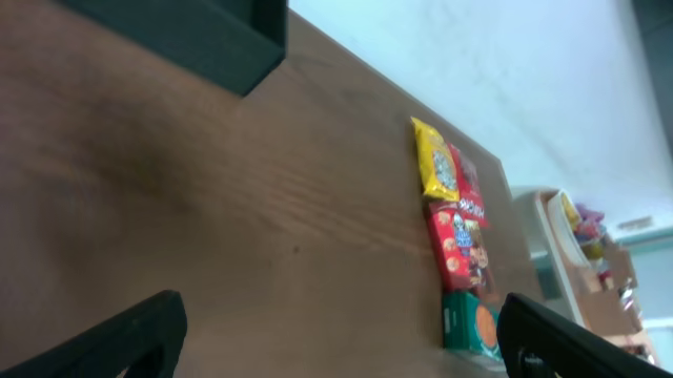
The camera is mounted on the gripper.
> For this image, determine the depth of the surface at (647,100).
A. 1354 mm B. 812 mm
B
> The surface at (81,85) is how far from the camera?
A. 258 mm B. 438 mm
A
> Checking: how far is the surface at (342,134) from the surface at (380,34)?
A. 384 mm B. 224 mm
B
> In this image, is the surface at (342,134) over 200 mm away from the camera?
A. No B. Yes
B
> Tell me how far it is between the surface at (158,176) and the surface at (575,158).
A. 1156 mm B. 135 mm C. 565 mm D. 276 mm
A
